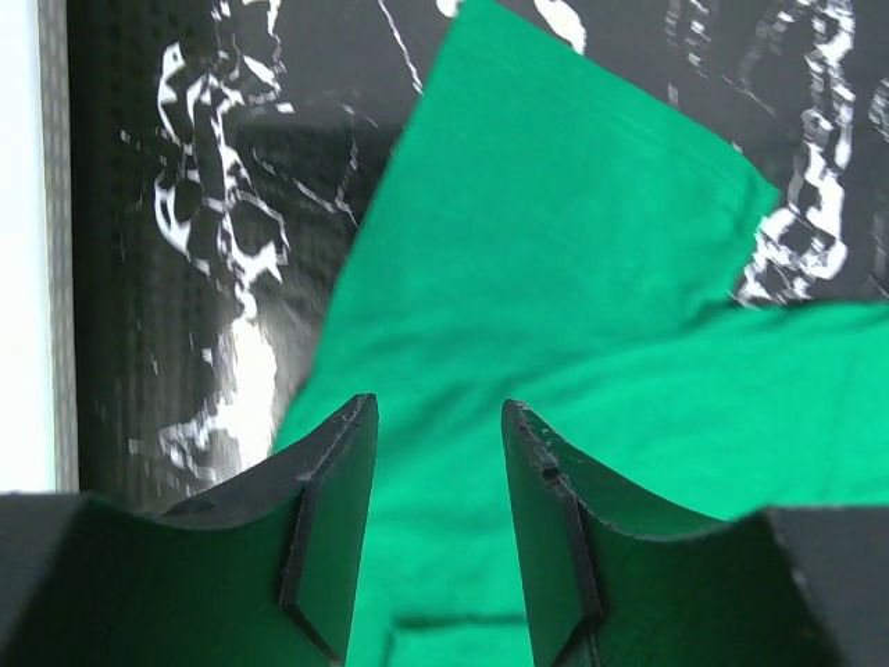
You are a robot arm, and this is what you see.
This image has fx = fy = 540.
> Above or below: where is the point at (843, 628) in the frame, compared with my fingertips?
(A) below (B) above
(A)
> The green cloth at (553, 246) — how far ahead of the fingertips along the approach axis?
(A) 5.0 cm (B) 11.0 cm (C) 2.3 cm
(B)
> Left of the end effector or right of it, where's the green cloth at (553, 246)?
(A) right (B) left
(A)
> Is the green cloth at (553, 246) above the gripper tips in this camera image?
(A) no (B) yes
(B)
